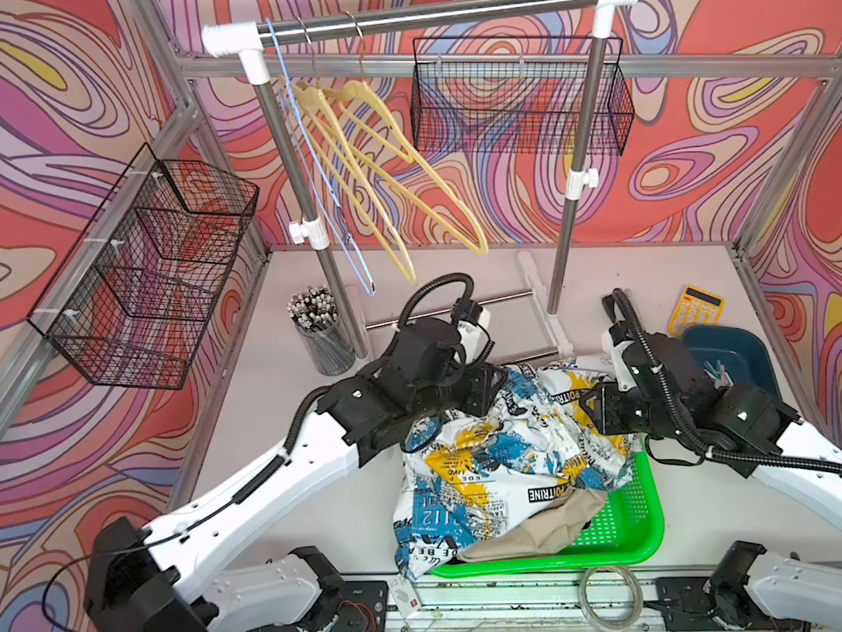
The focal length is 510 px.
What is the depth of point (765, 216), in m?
1.176
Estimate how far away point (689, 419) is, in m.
0.531
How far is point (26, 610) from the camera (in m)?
0.613
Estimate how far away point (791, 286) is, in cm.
108.0
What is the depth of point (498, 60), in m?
0.886
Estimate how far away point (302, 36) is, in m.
0.510
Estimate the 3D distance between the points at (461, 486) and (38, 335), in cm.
56.9
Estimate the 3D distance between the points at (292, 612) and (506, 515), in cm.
29.4
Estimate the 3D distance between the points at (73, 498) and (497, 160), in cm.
91.7
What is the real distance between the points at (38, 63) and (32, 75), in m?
0.024
